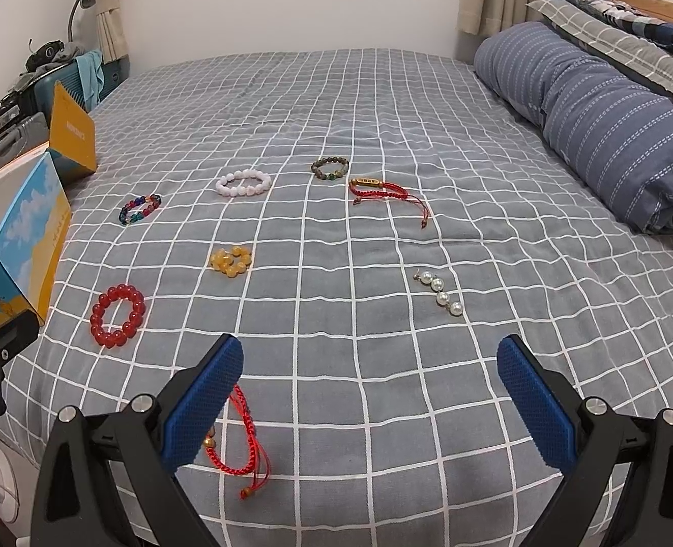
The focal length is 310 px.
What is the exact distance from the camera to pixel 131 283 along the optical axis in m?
0.29

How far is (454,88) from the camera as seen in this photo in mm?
788

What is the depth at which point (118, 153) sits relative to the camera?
543mm

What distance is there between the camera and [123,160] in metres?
0.52

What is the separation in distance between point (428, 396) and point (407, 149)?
420 millimetres

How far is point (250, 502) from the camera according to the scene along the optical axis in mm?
158

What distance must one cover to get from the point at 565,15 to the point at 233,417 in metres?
1.03

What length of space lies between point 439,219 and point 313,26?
1.07 meters

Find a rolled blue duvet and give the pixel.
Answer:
(629, 124)

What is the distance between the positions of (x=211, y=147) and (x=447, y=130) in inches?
18.89

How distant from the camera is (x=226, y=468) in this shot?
0.17m

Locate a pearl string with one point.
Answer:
(441, 294)

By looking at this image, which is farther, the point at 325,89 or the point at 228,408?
the point at 325,89

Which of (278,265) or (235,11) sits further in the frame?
(235,11)

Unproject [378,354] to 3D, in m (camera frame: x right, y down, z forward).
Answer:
(0.032, 0.064, 0.239)

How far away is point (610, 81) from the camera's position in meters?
0.31

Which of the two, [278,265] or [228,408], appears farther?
[278,265]

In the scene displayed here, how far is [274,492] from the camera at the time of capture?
0.16 meters

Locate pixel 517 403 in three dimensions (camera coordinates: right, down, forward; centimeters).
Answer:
(6.1, 4.7, 8.9)
